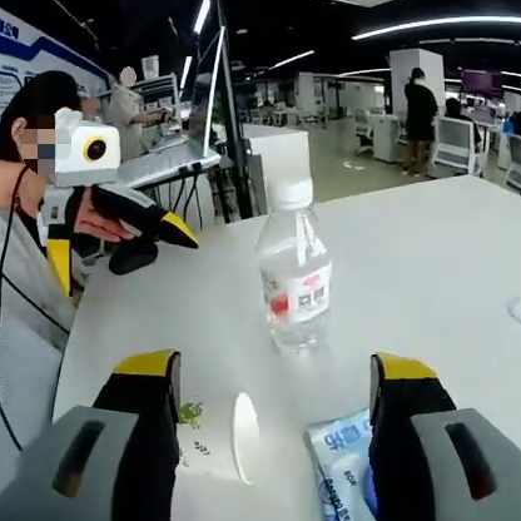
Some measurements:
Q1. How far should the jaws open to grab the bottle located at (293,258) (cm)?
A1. 5.5

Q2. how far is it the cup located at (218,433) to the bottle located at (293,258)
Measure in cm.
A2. 13.3

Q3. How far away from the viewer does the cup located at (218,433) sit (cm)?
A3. 13.1

